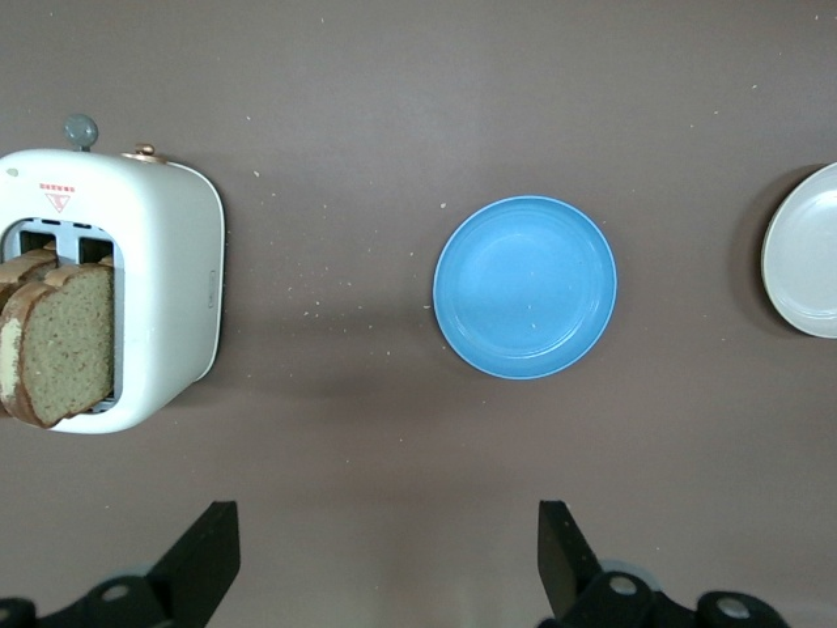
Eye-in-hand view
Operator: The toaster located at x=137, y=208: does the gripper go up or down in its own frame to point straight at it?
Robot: Go up.
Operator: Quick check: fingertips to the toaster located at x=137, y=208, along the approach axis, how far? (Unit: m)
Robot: Around 0.222m to go.
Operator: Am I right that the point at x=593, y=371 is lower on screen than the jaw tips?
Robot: No.
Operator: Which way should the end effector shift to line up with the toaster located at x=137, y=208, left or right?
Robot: That's left.
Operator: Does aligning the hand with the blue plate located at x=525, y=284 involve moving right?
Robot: Yes.
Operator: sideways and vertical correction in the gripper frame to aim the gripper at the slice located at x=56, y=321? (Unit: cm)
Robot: It's 23.9cm left and 4.5cm up.
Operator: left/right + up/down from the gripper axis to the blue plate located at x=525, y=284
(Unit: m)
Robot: You'd move 0.122m right and 0.065m up.
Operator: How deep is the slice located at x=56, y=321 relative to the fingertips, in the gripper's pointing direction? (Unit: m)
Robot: Estimated 0.181m.
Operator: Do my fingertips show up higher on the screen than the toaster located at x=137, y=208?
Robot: No.
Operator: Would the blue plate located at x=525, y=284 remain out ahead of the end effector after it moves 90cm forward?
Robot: No.
